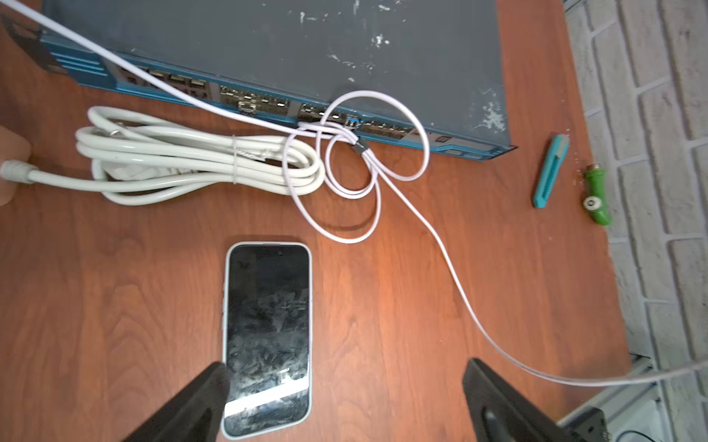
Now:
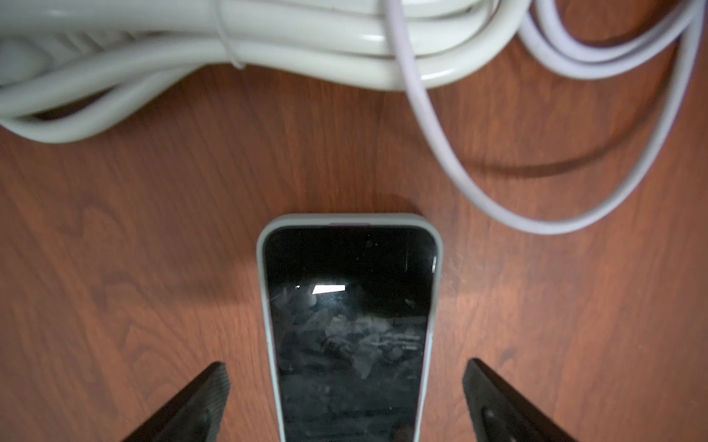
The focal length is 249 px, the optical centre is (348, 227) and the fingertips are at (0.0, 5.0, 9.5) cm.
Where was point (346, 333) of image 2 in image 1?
[269, 302]
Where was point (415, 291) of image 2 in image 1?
[302, 276]
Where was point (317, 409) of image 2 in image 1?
[249, 360]
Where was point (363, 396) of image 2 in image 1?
[278, 346]
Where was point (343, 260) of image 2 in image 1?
[268, 262]
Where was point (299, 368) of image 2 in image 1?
[241, 328]
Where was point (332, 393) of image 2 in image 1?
[259, 346]
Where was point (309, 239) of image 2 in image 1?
[253, 251]
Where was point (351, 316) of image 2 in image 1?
[271, 291]
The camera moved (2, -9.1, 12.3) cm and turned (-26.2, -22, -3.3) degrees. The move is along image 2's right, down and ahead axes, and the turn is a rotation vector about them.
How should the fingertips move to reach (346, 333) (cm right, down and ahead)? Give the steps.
Match in image 1: (269, 302)
Lens distortion: small
Without the rotation = (269, 302) rotated by (26.2, 22, 3.3) degrees = (369, 182)
Parallax in y = 182 - 333 = -151 px
Pixels from centre = 182 - 227 = -45 px
Depth = (focal length * move down - pixels from centre * move ahead) / parallax = (249 * (-9.1) - (-45) * 12.3) / (-151) = (-2265.9 - (-553.5)) / (-151) = -1712.4 / (-151) = 11.3 cm
Right of the camera: about -0.1 cm
Down from the camera: about 4.5 cm
From the fingertips = (right, down, depth) - fingertips = (-0.1, 4.5, 11.3) - (0.0, 5.0, 9.5) = (-0.1, -0.5, 1.8) cm
Between the fingers? no
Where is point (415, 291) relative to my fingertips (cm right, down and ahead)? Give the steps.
Match in image 1: (302, 276)
Lens distortion: small
Without the rotation = (302, 276) rotated by (26.2, 22, 3.3) degrees = (401, 159)
Parallax in y = 159 - 291 = -132 px
Pixels from centre = 159 - 227 = -68 px
Depth = (focal length * move down - pixels from centre * move ahead) / parallax = (249 * (-9.1) - (-68) * 12.3) / (-132) = (-2265.9 - (-836.4)) / (-132) = -1429.5 / (-132) = 10.8 cm
Right of the camera: about 2.9 cm
Down from the camera: about 2.6 cm
From the fingertips = (right, down, depth) - fingertips = (2.9, 2.6, 10.8) - (0.0, 5.0, 9.5) = (2.9, -2.4, 1.3) cm
Between the fingers? no
